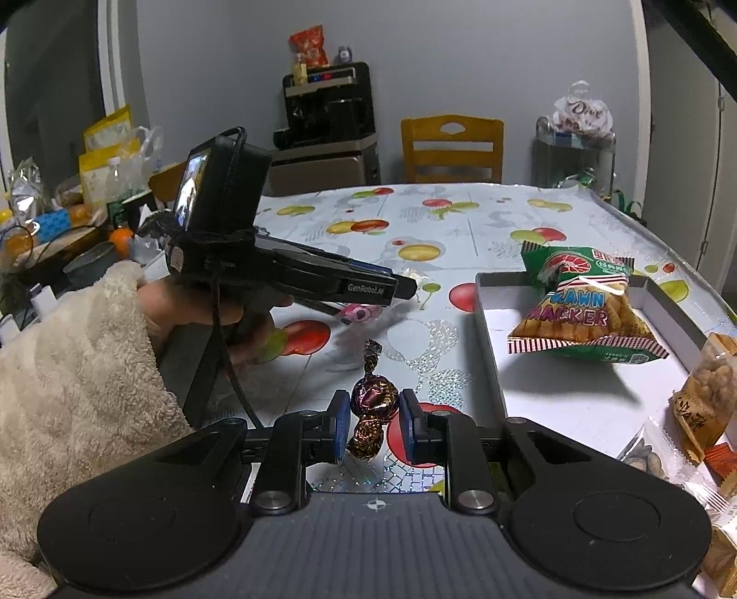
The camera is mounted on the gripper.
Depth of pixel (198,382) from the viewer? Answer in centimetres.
20
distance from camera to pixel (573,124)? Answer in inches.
40
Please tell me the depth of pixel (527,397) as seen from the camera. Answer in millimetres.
218
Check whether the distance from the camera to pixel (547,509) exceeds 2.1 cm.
Yep
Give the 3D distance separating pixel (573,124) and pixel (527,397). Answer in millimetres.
1310
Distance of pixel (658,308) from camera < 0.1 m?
Nope
